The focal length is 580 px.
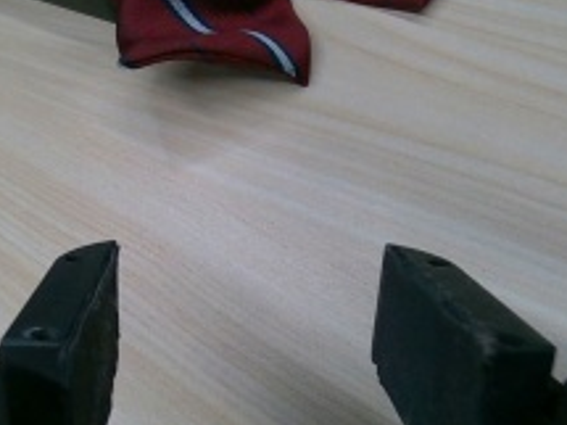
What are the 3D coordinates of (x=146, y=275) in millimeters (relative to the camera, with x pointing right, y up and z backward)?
(-40, -18, -161)

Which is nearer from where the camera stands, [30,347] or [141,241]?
[30,347]

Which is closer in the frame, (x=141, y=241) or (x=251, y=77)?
(x=141, y=241)

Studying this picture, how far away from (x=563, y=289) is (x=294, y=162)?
76mm

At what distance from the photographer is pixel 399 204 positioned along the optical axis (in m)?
0.162

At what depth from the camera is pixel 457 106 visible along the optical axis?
0.574 feet

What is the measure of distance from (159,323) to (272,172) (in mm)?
55

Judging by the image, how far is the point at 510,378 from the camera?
0.072m

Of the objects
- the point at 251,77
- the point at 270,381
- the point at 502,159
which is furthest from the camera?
the point at 251,77

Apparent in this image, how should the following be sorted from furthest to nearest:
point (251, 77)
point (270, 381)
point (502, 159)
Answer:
point (251, 77)
point (502, 159)
point (270, 381)

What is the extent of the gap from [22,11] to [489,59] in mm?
182

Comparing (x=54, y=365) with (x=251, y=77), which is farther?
(x=251, y=77)

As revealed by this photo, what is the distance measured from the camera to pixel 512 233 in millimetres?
153

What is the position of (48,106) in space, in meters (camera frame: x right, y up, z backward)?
(-0.086, 0.039, -0.202)

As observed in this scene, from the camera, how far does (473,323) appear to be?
0.250ft

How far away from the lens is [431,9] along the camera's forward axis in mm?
196

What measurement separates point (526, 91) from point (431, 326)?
0.113 meters

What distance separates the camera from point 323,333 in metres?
0.146

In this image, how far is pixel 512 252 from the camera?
15.1 cm

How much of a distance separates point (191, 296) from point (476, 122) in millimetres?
93

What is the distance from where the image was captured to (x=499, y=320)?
0.077m

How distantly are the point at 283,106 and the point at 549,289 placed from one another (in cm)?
9.0

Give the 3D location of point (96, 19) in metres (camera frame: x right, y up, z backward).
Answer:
(-0.074, 0.076, -0.222)
